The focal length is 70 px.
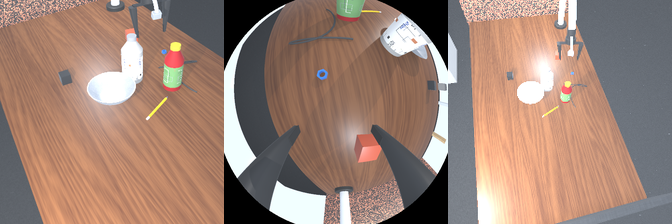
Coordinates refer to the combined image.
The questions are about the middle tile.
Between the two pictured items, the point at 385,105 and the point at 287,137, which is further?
the point at 385,105

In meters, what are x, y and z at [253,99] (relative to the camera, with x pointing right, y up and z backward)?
(-1.930, 0.284, -0.916)

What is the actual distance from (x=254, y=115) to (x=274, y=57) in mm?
2073

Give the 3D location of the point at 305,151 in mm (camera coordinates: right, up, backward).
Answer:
(-75, -96, -155)

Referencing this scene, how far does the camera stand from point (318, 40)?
0.319ft

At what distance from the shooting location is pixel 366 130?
5.50 inches

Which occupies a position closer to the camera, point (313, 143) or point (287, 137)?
point (287, 137)

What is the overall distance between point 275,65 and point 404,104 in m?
0.320

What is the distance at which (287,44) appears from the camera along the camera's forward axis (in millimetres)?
94

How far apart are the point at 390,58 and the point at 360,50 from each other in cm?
7.4

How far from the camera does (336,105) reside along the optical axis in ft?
0.422

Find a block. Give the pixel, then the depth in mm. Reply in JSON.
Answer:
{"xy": [366, 148], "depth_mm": 103}

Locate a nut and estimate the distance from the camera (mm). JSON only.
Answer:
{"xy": [320, 72], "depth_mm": 111}

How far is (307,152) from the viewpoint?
0.157m

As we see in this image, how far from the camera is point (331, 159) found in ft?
0.526

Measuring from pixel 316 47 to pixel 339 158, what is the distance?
0.252 m

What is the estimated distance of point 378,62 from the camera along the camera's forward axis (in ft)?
0.350

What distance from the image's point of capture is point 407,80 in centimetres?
11.0
